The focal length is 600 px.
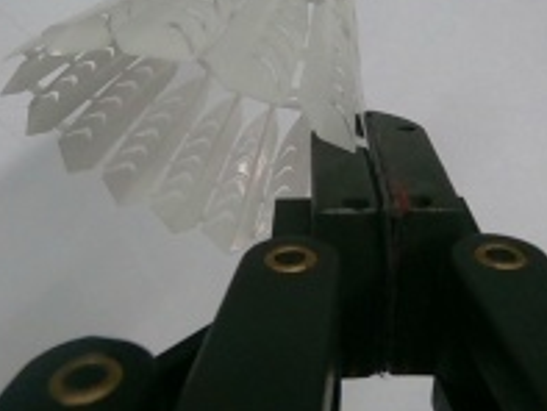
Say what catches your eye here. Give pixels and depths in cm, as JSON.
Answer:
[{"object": "shuttlecock", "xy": [220, 59], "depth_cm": 10.8}]

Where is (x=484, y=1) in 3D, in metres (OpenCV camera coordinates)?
(0.092, -0.089, 0.255)

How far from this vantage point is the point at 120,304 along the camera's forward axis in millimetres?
209

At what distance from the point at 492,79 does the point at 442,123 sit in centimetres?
3.2

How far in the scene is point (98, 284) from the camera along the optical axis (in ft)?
0.69

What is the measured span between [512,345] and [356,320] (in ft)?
0.10

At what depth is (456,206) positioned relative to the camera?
0.291 ft

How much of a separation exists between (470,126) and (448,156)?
0.056 feet

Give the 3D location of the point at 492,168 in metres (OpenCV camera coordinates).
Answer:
(0.088, -0.015, 0.234)

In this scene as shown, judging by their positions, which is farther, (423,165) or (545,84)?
(545,84)

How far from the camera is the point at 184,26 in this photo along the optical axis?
4.25 inches

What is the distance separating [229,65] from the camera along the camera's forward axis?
0.354ft

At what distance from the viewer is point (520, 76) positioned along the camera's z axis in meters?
0.25

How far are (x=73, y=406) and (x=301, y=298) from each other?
2.7 cm

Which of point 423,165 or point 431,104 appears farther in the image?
point 431,104

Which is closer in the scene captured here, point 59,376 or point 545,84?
point 59,376

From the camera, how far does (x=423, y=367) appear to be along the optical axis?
88 millimetres

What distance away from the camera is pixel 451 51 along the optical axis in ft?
0.81
